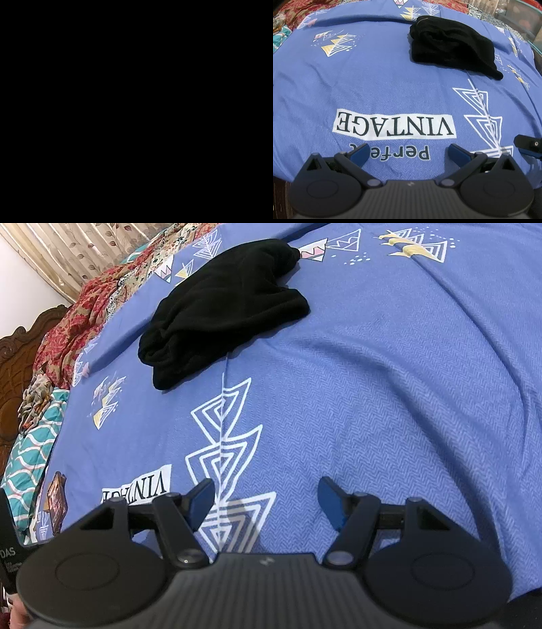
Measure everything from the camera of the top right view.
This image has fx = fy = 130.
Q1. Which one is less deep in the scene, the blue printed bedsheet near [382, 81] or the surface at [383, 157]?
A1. Going with the surface at [383, 157].

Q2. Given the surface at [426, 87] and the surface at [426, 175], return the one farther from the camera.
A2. That would be the surface at [426, 87].

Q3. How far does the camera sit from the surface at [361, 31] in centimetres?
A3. That's 29.1 cm.

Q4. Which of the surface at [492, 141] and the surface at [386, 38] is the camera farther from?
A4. Farther: the surface at [386, 38]

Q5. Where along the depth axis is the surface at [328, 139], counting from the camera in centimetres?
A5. About 12.3 cm from the camera.

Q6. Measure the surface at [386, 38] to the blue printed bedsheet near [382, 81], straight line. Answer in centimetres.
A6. About 17.2 cm.

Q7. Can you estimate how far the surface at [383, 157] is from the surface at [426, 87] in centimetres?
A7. My estimate is 12.5 cm.

